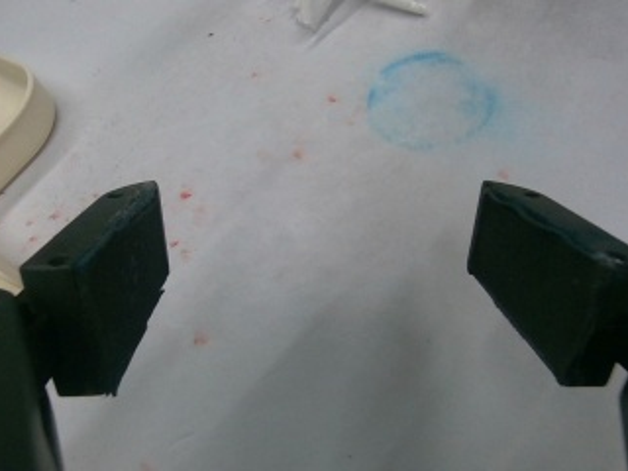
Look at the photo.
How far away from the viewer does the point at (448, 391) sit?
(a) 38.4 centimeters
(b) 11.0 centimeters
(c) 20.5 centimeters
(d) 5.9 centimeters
b
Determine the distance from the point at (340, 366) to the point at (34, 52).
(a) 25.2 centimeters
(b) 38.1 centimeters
a
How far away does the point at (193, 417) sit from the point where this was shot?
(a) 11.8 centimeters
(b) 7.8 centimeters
a
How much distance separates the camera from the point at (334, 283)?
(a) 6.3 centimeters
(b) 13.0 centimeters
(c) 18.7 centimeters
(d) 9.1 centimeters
b
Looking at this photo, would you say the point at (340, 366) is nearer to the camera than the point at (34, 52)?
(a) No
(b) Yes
b
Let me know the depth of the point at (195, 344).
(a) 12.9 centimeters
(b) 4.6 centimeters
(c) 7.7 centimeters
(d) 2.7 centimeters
a
